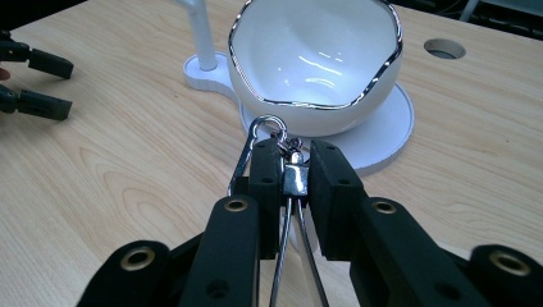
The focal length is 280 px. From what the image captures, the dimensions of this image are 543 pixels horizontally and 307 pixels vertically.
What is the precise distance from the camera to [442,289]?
50 mm

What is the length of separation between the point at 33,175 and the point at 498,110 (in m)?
0.455

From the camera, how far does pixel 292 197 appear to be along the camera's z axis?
3.98 inches

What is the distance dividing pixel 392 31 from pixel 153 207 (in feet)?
0.761

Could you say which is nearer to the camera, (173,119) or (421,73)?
(173,119)

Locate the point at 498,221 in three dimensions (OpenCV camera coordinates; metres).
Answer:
(0.172, 0.051, 0.208)

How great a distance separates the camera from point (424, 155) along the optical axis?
249mm

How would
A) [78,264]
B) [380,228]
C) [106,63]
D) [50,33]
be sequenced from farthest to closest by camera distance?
[50,33] > [106,63] > [78,264] > [380,228]

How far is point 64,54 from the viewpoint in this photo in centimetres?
37.9

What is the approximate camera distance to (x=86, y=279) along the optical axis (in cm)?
19.2

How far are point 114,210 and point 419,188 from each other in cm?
25.0

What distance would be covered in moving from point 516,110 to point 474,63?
84mm

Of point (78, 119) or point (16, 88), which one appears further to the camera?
point (16, 88)

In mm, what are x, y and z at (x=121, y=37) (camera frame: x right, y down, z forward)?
(-217, -170, 402)

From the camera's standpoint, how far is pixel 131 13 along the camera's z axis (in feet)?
1.471

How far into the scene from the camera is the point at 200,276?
52mm

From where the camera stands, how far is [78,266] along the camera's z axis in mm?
198

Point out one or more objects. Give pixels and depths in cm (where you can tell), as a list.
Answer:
- metal keyring clip (293, 175)
- white bowl (314, 54): 28.0 cm
